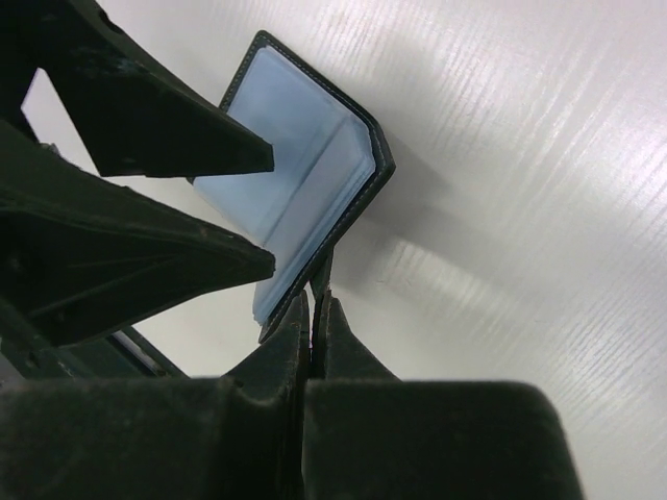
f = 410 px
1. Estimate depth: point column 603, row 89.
roughly 0.166 meters
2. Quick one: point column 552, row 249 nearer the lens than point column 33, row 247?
nope
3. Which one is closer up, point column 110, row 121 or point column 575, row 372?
point column 110, row 121
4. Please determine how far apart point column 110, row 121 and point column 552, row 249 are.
roughly 0.197 meters
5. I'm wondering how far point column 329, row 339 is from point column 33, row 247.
roughly 0.087 meters
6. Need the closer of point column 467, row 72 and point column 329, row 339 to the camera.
point column 329, row 339
